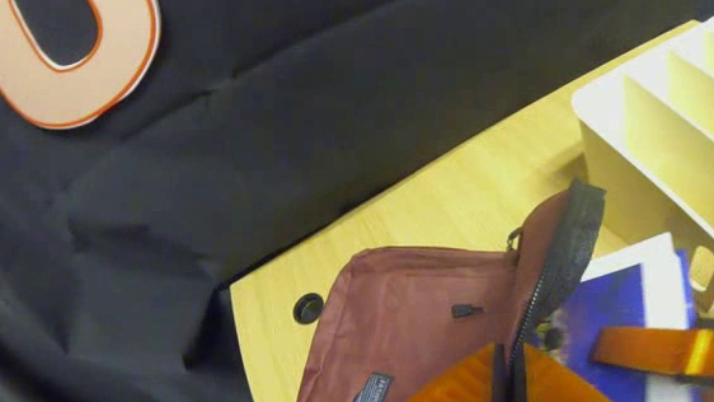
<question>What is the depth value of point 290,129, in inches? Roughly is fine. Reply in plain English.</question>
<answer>The camera sees point 290,129 at a depth of 21 inches.</answer>
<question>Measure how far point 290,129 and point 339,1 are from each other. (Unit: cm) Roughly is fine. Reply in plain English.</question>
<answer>Measured in 3D, the distance from point 290,129 to point 339,1 is 20 centimeters.</answer>
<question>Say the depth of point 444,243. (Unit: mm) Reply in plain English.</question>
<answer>In this image, the depth of point 444,243 is roughly 570 millimeters.</answer>
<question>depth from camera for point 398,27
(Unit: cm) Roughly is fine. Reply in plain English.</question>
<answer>Point 398,27 sits 46 centimeters from the camera.</answer>
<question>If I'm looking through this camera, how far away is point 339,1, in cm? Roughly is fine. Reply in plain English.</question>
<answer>From where the picture was taken, point 339,1 is about 41 centimeters away.</answer>
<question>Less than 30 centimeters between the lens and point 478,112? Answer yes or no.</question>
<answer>no</answer>
